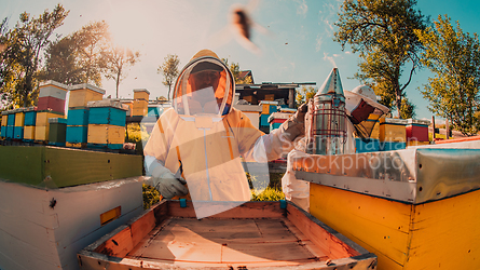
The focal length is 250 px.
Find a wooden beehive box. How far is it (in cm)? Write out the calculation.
Location: (84, 95)
Opposite edges: (69, 97), (104, 91)
Size in pixels = sqrt((104 - 69)^2 + (97 - 91)^2) = 36 px
Actual size ≈ 39.9 cm
Depth = focal length * actual size / size in pixels = 250 * 39.9 / 36 = 277.1 cm
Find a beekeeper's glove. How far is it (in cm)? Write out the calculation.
Location: (296, 123)
Opposite edges: (288, 139), (305, 103)
Size in pixels = sqrt((305 - 288)^2 + (139 - 103)^2) = 40 px
Actual size ≈ 17.9 cm
Depth = focal length * actual size / size in pixels = 250 * 17.9 / 40 = 111.9 cm
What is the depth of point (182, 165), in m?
1.113
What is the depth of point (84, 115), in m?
2.771
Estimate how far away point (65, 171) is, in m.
0.546
